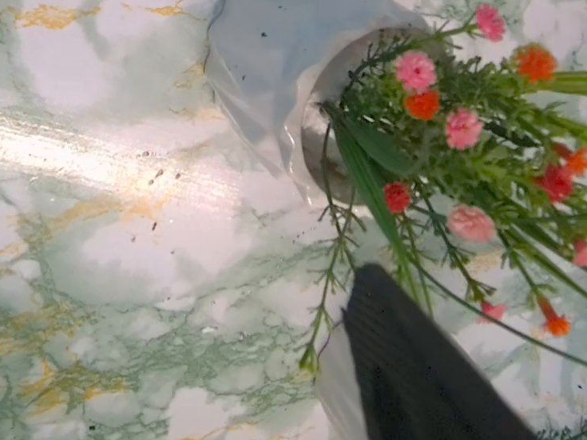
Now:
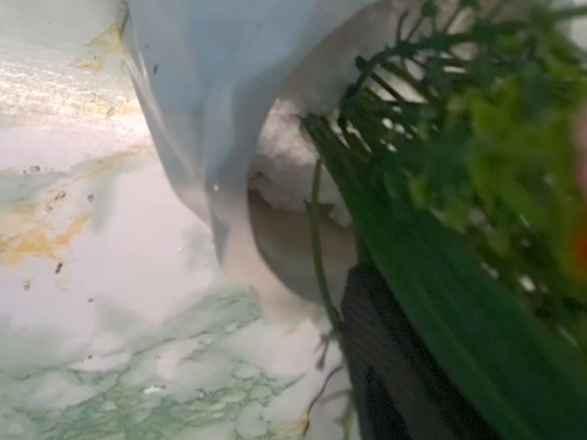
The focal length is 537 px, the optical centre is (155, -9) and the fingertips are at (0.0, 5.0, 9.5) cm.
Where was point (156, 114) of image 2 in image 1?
[240, 105]
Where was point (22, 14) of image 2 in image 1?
[148, 52]
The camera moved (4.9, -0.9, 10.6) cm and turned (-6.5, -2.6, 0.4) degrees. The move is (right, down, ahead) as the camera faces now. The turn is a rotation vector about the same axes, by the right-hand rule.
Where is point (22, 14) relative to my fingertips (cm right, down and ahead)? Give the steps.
In image 1: (148, 52)
Lens distortion: small
Corrected for the turn = (148, 52) rotated by (6.5, 2.6, -0.4) degrees = (173, -9)
Parallax in x = 173 - 22 = 151 px
Pixels from centre = 173 - 155 = 18 px
Depth = (focal length * move right - pixels from centre * move ahead) / parallax = (537 * 4.9 - 18 * 10.6) / 151 = (2631.3 - 190.8) / 151 = 2440.5 / 151 = 16.2 cm
Right of the camera = (x - centre x) * depth / focal length = (22 - 155) * 16.2 / 537 = -4.0 cm
Down from the camera = (y - centre y) * depth / focal length = (14 - (-9)) * 16.2 / 537 = 0.7 cm
Offset = (right, down, depth) - fingertips = (-4.0, 0.7, 16.2) - (0.0, 5.0, 9.5) = (-4.0, -4.3, 6.7) cm
Is that point where the fingertips would close? no
